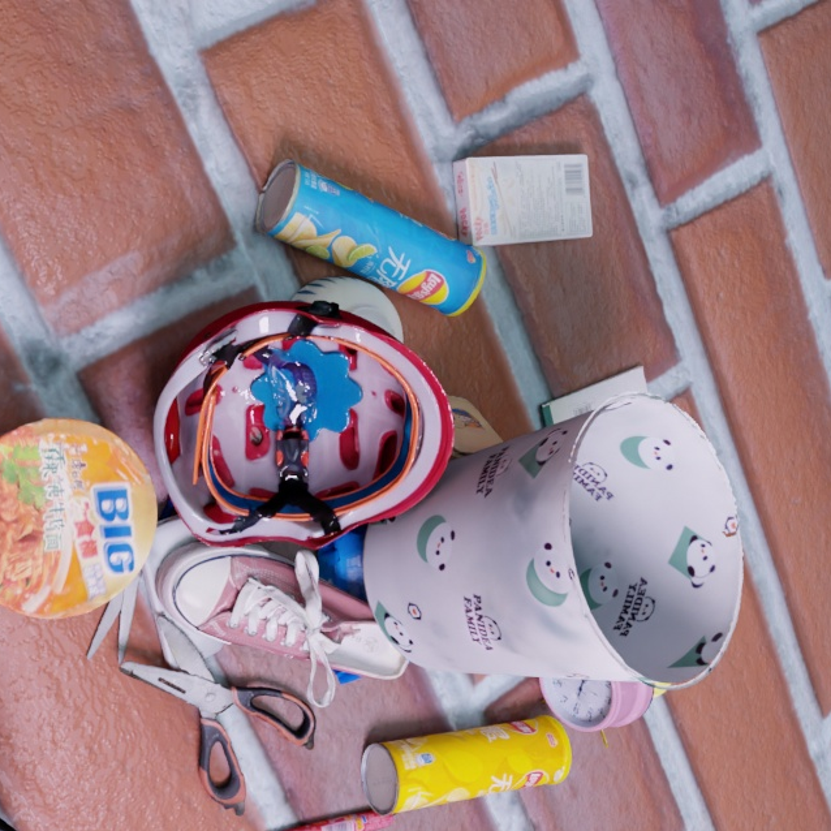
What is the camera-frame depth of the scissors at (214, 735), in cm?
106.8
